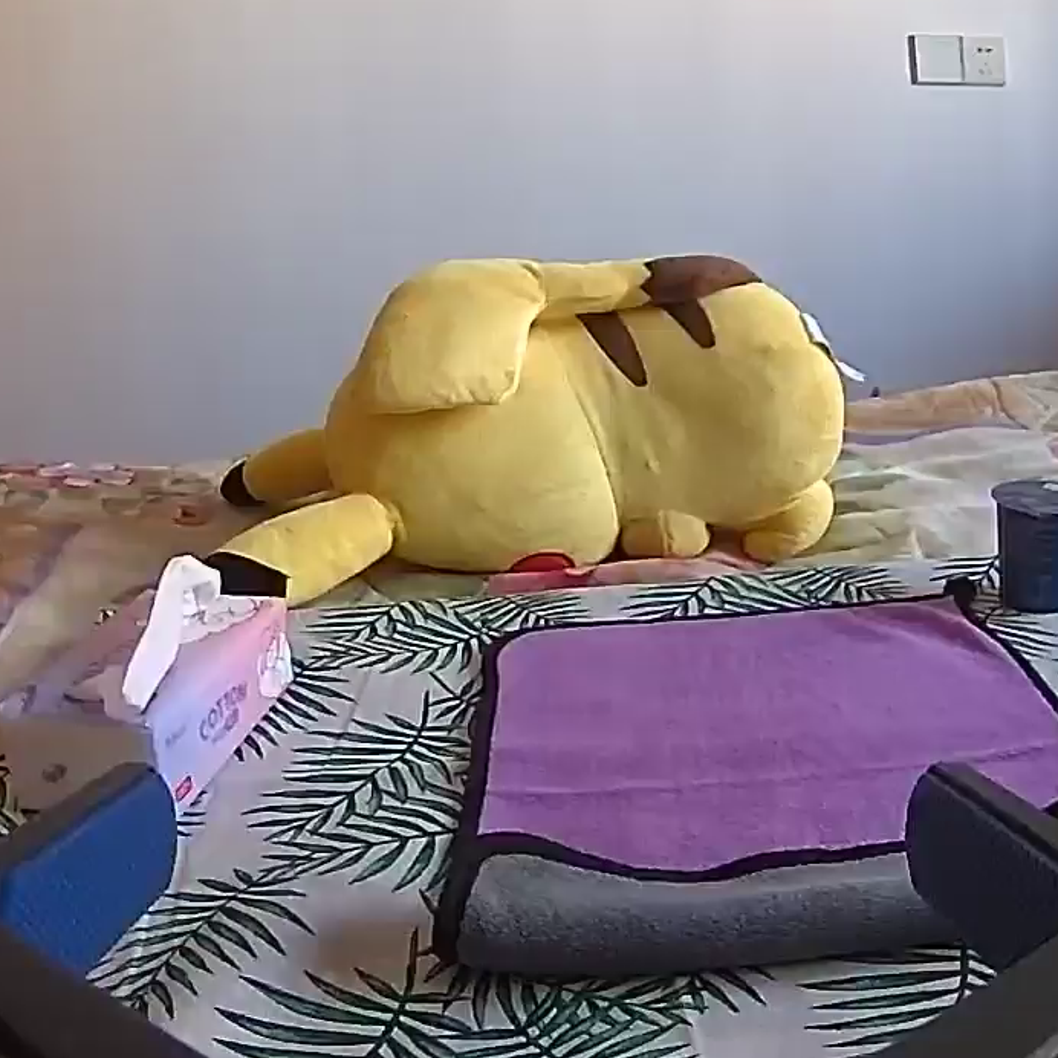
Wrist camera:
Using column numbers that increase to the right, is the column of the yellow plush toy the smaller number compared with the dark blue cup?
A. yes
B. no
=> A
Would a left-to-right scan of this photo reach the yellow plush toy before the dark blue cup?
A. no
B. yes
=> B
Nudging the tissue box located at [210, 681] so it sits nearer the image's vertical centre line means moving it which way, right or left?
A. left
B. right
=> B
